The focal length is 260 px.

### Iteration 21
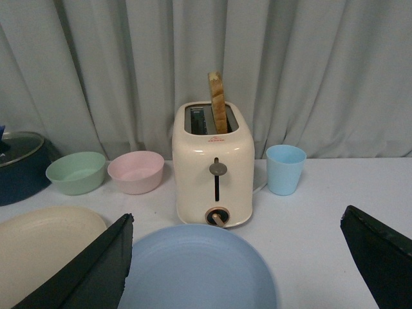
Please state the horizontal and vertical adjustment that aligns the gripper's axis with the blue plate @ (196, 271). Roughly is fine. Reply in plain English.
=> 2 centimetres left and 25 centimetres down.
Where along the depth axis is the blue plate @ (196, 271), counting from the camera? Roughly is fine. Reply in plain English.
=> Depth: 36 centimetres.

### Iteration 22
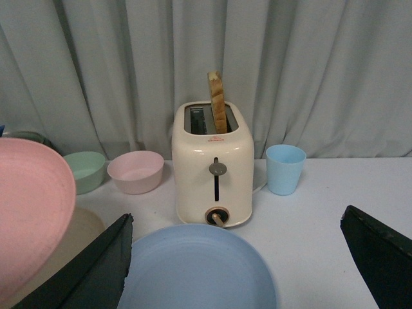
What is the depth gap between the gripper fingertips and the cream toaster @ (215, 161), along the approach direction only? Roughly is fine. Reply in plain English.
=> Something like 24 centimetres.
